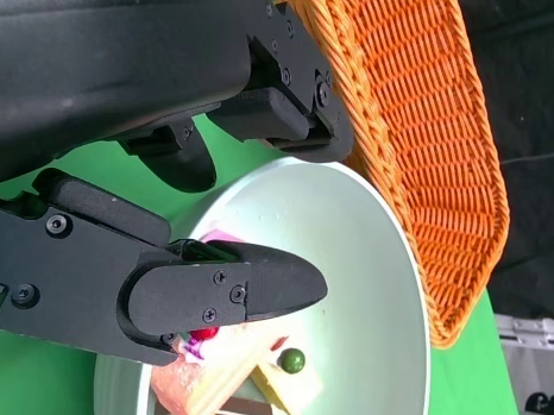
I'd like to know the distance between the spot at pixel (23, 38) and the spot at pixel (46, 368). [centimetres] My estimate is 19.0 centimetres.
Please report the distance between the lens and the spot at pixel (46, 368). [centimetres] Roughly 21.0 centimetres from the viewpoint.
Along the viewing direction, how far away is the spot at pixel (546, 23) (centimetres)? It's about 75.3 centimetres away.
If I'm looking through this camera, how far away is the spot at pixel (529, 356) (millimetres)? Depth: 1913 millimetres.
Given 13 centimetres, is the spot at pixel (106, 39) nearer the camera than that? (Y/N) Y
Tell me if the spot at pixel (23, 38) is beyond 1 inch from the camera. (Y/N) Y
